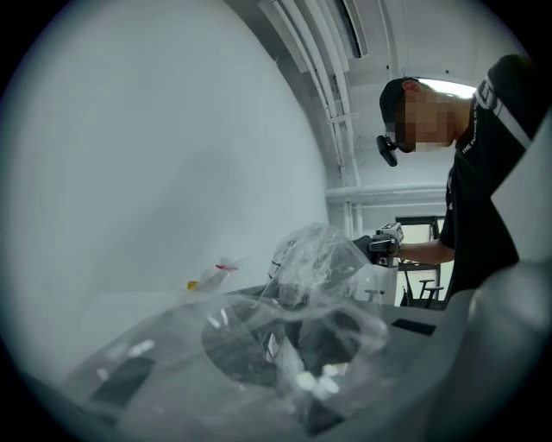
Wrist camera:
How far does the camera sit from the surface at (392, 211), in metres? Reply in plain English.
In camera coordinates, the surface at (392, 211) has a depth of 1.808 m.
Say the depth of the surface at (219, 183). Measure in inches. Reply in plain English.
From the viewpoint of this photo, the surface at (219, 183) is 14.4 in away.
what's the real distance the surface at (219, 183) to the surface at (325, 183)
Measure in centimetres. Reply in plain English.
The surface at (325, 183) lies at a distance from the surface at (219, 183) of about 208.1 cm.
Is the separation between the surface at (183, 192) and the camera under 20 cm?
Nope
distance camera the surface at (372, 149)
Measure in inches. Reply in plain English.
The estimated depth of the surface at (372, 149) from the camera is 79.7 in.
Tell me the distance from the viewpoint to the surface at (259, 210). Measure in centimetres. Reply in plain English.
The z-distance from the camera to the surface at (259, 210) is 53.3 cm.
